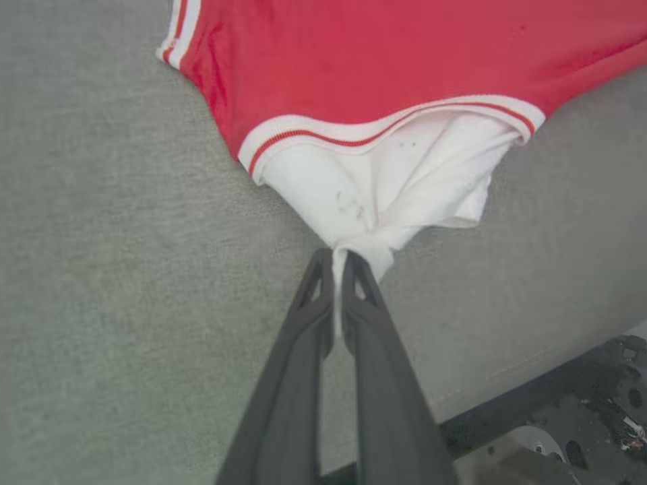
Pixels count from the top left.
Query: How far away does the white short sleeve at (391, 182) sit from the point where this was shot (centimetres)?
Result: 14.8cm
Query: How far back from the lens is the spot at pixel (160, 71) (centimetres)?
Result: 18.4cm
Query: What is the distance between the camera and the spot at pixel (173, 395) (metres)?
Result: 0.156m
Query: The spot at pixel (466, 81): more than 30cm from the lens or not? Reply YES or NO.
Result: NO
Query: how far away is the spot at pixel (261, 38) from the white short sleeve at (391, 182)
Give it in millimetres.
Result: 119mm
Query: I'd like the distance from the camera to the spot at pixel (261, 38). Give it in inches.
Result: 7.4in
